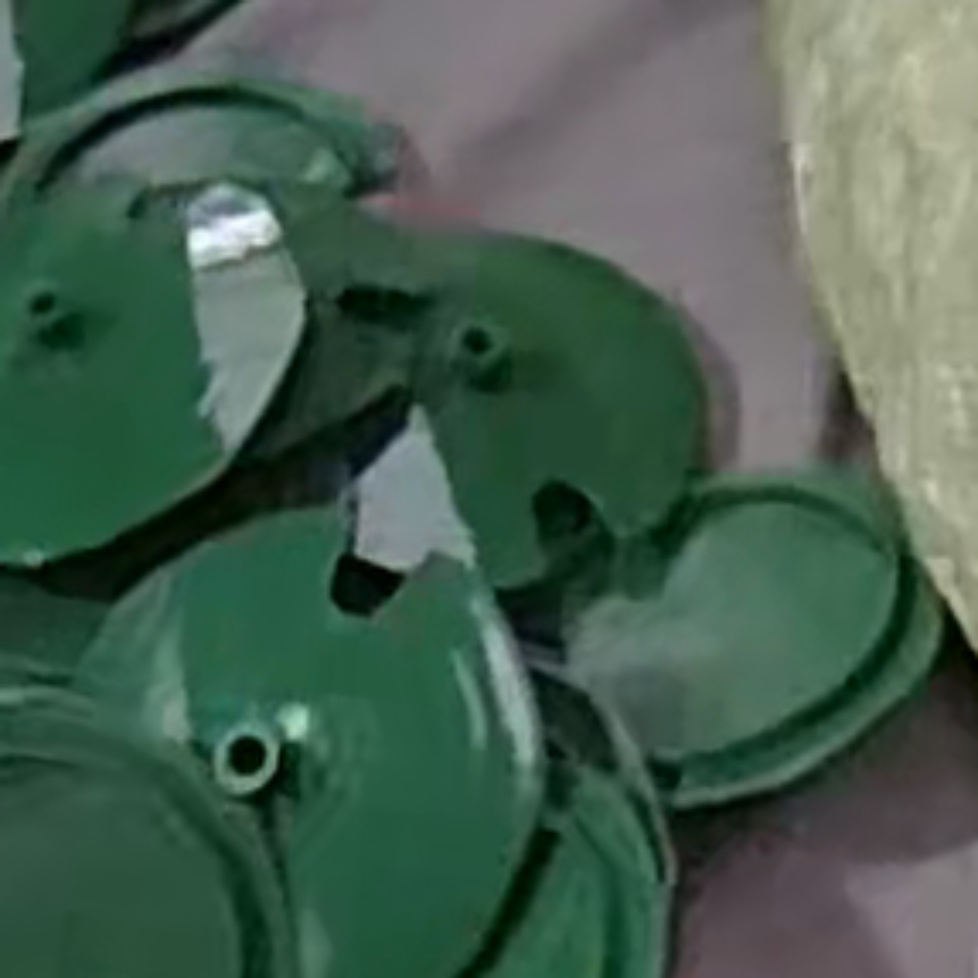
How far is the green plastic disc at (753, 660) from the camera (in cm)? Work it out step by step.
Endpoints: (595, 706), (879, 481)
Physical size ≈ 5.7 cm
Apparent size = sqrt((879 - 595)^2 + (706 - 481)^2) = 362 px
Focal length ≈ 2650 px
Depth = focal length * physical size / apparent size = 2650 * 5.7 / 362 = 41.7 cm
